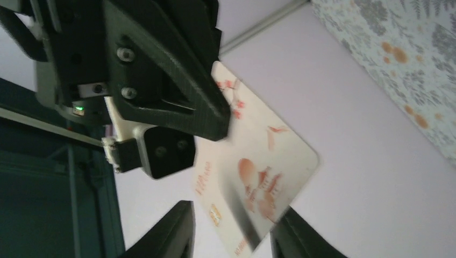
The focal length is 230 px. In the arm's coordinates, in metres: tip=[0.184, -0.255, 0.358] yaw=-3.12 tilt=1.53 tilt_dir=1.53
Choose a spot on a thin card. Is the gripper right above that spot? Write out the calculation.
Thin card: at (255, 167)
Where the gripper would land: (241, 208)
Gap right in the picture ≈ -0.016 m (as if seen from straight overhead; perspective puts the point's pixel right of the landing spot)
Gap up in the picture ≈ 0.003 m
Picture right, in the arm's axes = (cos(yaw), sin(yaw)) = (cos(-3.12), sin(-3.12)) = (-1.000, -0.022)
Picture up, in the arm's axes = (-sin(yaw), cos(yaw)) = (0.022, -1.000)
Move = gap right × picture right + gap up × picture up = -0.016 × (-1.000, -0.022) + 0.003 × (0.022, -1.000) = (0.016, -0.003) m
Target = tip + move = (0.184, -0.255) + (0.016, -0.003) = (0.200, -0.258) m
Distance to move = √(0.016² + (-0.003)²) = 0.016 m
Lined up (within 0.02 m)? 0.016 < 0.02, so yes
